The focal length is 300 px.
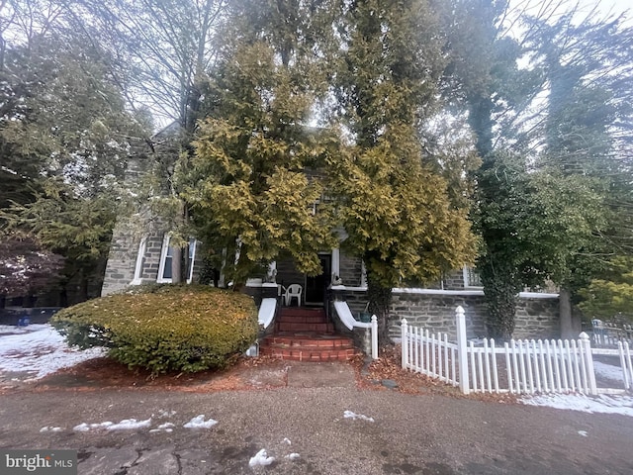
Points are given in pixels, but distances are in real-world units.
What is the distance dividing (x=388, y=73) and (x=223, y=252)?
17.8ft

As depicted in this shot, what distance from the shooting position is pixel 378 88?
6246 millimetres

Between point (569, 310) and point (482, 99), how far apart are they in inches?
264

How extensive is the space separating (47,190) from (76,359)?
3522 mm

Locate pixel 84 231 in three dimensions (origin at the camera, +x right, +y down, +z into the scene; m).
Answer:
(-4.75, -0.13, 6.12)

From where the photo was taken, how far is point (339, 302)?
8.58 metres

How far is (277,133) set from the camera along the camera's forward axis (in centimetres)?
611

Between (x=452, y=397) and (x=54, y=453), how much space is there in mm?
5107

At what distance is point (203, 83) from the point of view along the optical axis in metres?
6.52

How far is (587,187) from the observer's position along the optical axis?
6707 mm

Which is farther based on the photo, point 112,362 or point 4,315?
point 4,315

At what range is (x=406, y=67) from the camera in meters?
6.61

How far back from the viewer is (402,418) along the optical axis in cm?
395

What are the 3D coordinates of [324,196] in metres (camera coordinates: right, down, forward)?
(0.18, -0.90, 6.55)

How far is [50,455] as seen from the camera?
9.37ft

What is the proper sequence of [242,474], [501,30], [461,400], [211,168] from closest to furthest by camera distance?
[242,474] → [461,400] → [211,168] → [501,30]

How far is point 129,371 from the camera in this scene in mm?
5359

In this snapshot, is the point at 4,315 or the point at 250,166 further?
the point at 4,315

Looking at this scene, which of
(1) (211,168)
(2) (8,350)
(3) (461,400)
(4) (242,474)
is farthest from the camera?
(2) (8,350)

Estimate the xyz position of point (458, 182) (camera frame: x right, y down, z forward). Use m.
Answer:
(3.13, -1.21, 6.61)

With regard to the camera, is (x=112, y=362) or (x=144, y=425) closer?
(x=144, y=425)

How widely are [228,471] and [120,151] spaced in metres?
6.70

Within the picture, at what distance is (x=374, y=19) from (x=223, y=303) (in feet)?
22.5
